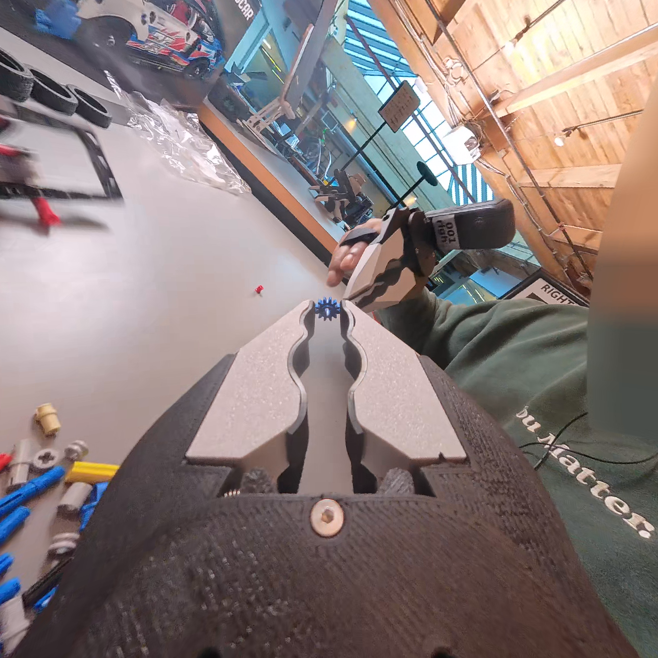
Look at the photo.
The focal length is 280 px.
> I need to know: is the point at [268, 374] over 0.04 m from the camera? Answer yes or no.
yes
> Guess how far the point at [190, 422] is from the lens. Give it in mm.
Relative to the camera, the point at [190, 422] sits at a depth of 72 mm.
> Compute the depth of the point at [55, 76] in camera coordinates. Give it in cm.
The depth of the point at [55, 76] is 32.5 cm.
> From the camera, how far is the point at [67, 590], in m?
Relative to the camera, the point at [67, 590] sits at a depth of 0.045 m.
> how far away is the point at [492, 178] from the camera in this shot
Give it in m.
The depth of the point at [492, 178] is 4.905 m.
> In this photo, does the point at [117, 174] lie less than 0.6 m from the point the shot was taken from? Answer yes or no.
yes
